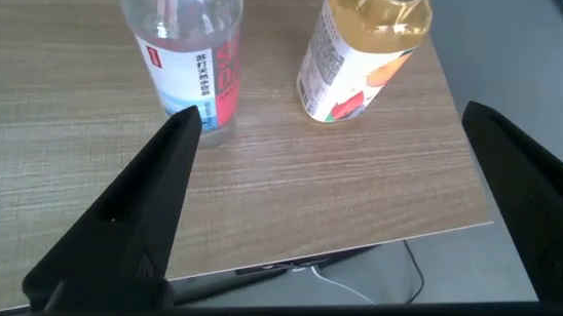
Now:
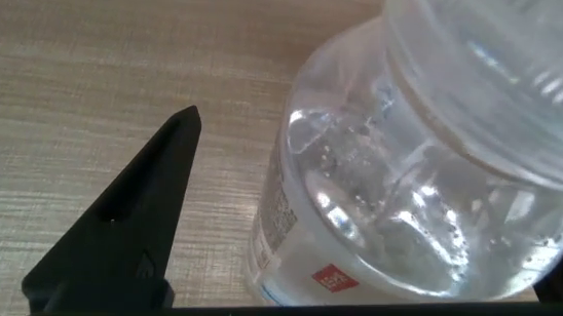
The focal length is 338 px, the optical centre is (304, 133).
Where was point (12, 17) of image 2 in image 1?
out of view
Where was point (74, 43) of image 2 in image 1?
out of view
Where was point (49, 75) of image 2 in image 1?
[6, 15]
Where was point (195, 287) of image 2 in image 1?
[140, 138]
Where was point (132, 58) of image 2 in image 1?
out of view
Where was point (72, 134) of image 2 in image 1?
[35, 55]
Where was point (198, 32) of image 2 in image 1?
out of view
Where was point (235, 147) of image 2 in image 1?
hidden
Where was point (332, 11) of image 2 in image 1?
out of view
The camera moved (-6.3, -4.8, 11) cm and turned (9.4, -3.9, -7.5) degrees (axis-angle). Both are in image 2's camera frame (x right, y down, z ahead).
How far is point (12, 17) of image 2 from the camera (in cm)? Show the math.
Match in image 1: out of view, so can't triangulate
Estimated depth ≈ 22.9 cm
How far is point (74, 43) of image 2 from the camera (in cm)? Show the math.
Match in image 1: out of view, so can't triangulate
Estimated depth ≈ 23.1 cm
